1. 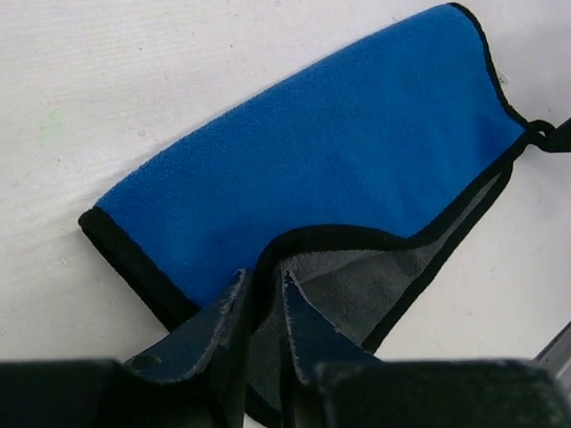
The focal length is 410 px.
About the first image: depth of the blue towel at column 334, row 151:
0.22 m
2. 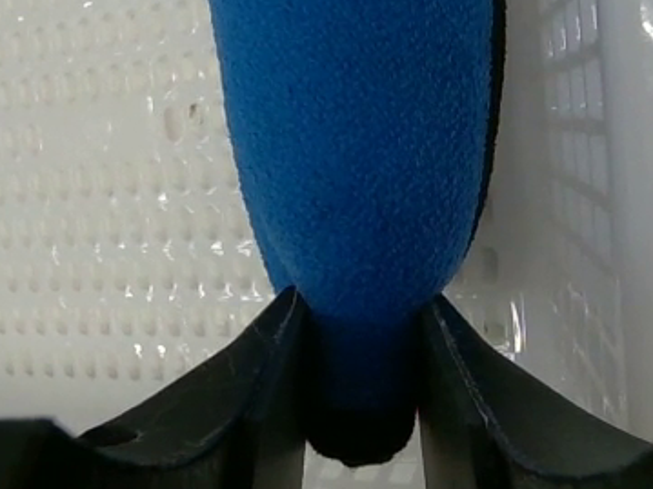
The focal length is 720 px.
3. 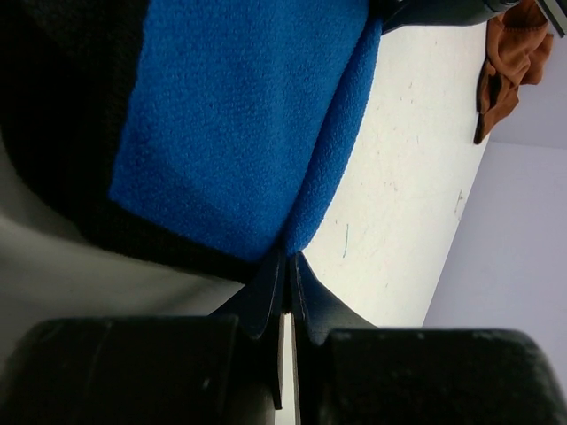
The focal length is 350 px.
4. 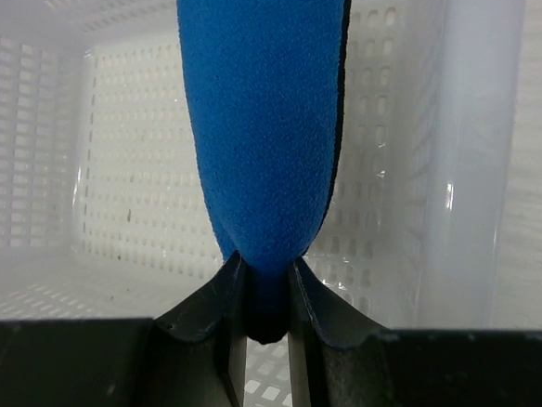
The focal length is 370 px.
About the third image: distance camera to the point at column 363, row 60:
0.16 m
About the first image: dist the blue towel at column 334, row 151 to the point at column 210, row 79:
0.08 m
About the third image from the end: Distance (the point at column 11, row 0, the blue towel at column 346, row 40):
0.16 m
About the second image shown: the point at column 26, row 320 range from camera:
0.27 m
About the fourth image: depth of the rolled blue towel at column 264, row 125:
0.13 m
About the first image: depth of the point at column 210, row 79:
0.22 m
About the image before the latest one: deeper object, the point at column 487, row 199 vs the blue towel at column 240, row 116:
The point at column 487, row 199
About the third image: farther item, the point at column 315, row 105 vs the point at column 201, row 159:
The point at column 315, row 105
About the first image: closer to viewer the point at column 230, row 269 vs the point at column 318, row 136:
The point at column 230, row 269
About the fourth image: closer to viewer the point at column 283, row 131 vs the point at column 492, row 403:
The point at column 492, row 403
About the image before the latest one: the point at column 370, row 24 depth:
0.16 m
